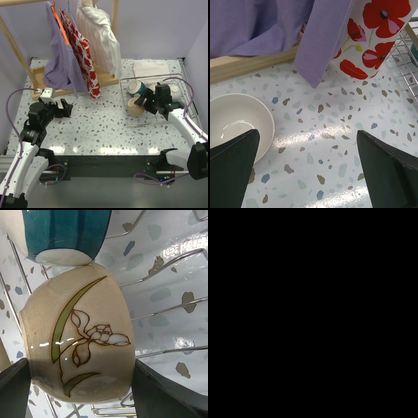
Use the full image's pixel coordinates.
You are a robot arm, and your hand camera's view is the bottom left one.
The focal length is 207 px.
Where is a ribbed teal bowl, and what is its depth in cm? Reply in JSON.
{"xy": [66, 234], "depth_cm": 12.0}
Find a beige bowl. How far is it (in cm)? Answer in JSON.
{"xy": [78, 346], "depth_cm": 12.5}
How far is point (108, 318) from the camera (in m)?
0.125
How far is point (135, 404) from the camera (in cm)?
13.9
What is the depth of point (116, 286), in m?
0.133
